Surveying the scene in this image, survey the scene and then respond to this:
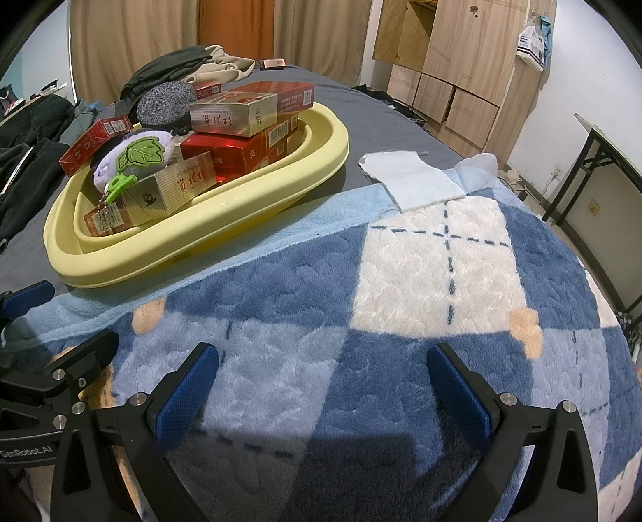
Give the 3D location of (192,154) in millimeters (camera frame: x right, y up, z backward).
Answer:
(-83, 70, -143)

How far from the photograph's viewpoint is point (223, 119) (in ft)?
0.441

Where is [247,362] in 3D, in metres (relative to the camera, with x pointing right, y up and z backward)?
(-0.033, -0.045, -0.106)

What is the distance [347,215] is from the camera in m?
0.168

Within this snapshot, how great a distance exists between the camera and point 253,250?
143mm

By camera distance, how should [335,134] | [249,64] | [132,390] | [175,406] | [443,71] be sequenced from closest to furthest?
[175,406]
[132,390]
[335,134]
[249,64]
[443,71]

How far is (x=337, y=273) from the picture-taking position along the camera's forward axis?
13.8 cm

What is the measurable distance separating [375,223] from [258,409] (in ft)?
0.417

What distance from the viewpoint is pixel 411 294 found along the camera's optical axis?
0.434 ft

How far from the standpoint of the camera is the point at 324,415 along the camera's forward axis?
0.304 ft

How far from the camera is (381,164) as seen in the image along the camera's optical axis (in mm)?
215

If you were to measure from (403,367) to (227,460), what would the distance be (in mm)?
88

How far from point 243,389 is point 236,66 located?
59.4cm

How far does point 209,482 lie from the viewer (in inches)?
2.72

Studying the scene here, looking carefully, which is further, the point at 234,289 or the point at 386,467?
the point at 234,289

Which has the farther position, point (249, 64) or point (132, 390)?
point (249, 64)

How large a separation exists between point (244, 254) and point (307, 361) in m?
0.069

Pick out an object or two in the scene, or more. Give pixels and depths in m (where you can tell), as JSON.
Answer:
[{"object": "plaid blanket", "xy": [401, 301], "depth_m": 0.129}, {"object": "table", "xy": [619, 158]}, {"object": "white cloth", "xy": [414, 179], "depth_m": 0.196}, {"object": "wardrobe", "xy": [463, 61]}, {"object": "purple plush keychain", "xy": [129, 152]}]
